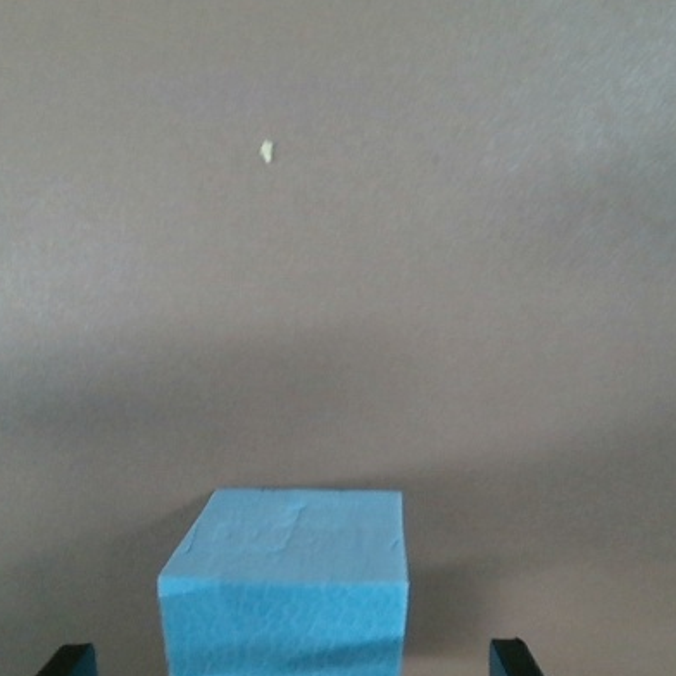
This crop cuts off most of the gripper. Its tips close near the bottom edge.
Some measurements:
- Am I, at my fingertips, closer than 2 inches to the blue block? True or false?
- true
